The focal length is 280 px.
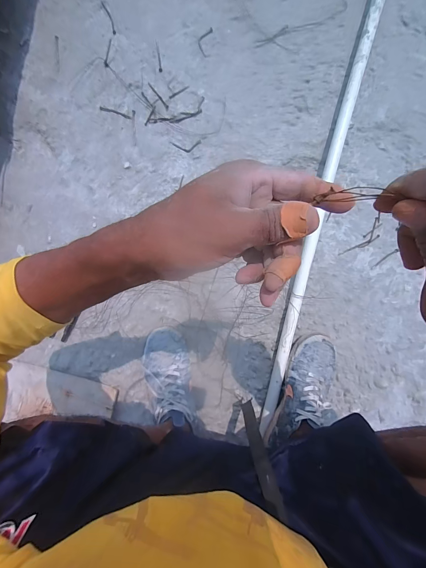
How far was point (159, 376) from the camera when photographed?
0.57 metres

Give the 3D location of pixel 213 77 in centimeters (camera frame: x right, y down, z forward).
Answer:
(0.0, -45.9, 61.3)

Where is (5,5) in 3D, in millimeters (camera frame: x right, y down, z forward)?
(-438, -589, 582)

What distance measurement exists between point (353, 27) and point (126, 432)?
0.87 m

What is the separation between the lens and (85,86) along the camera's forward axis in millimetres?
605

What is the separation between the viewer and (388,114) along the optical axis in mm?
606

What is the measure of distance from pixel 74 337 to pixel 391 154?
825 mm

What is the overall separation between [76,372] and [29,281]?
1.554 ft

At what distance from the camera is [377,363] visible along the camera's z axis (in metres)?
0.62

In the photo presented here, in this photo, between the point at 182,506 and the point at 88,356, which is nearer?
the point at 182,506

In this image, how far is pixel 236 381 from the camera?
2.040 ft

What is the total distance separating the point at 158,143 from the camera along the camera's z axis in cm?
61.5

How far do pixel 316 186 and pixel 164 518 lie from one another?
0.884ft

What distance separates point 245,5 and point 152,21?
208 mm

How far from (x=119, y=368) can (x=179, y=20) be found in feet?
2.57

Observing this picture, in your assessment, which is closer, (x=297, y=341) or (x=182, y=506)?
(x=182, y=506)

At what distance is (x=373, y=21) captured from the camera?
1.824 ft

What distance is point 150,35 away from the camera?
1.982ft

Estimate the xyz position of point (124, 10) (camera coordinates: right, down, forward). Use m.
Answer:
(-0.192, -0.596, 0.601)

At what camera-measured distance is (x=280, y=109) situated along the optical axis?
1.995 ft
